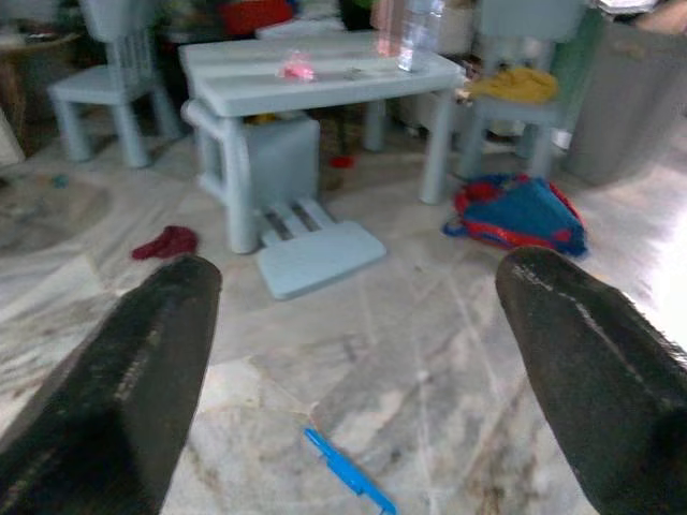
hey which is further back, the point at (31, 289) or the point at (235, 413)
the point at (31, 289)
distance from camera to the point at (356, 83)? Round it.
around 1.11 m
Camera-to-point at (260, 464) range? Round it.
around 0.81 m
Which has the lower depth value, the point at (526, 319) or the point at (389, 310)?
the point at (526, 319)
how far between the point at (395, 298) and the point at (260, 464)
Round it.
around 0.51 m
distance from camera to the point at (395, 298)? Round it.
around 1.13 m
